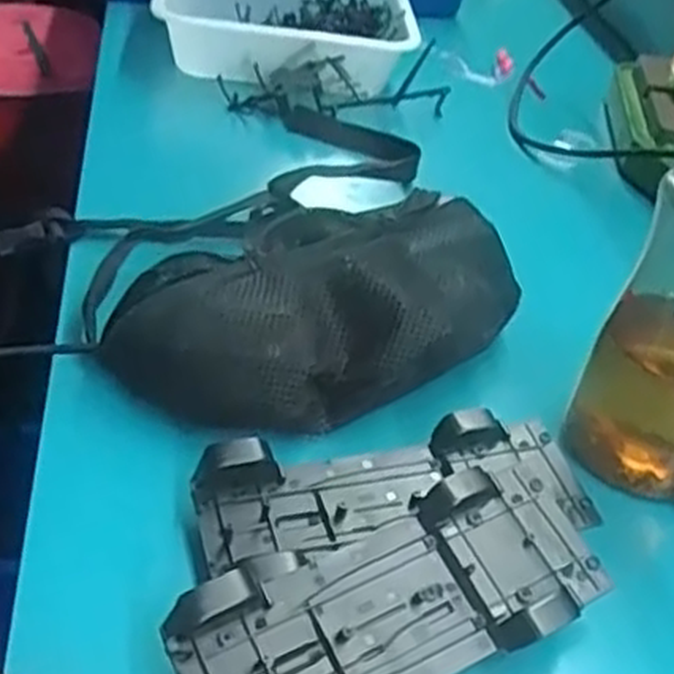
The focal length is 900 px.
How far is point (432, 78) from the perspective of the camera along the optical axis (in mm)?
833

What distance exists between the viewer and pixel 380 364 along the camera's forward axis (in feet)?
1.591

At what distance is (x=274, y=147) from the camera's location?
804 millimetres

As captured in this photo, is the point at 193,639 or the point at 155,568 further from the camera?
the point at 155,568

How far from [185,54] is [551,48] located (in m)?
0.363

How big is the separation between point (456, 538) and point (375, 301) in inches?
5.63

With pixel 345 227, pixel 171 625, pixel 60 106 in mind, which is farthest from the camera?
pixel 60 106

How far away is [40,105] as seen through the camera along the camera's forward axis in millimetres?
1366

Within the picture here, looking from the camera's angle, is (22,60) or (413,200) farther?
(22,60)

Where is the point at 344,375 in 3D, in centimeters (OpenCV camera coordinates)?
(0.4, 2.1, 48.8)

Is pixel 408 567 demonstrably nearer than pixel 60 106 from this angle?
Yes

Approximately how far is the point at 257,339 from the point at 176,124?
43.8 cm

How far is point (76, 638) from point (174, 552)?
0.060 metres

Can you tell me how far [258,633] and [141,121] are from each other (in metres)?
0.609

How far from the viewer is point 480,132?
848 millimetres

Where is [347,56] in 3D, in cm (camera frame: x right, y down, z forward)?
(0.9, -26.1, 83.3)

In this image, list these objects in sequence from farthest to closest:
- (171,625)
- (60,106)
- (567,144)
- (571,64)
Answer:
1. (60,106)
2. (571,64)
3. (567,144)
4. (171,625)

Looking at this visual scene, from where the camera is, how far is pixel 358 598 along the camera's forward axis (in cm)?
39.0

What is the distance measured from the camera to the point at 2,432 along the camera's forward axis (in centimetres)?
101.3

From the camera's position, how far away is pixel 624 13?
88.4 cm

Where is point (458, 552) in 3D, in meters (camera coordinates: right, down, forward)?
(0.055, 0.098, 0.410)

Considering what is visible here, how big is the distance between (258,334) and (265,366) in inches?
0.77

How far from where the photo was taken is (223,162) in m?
0.827
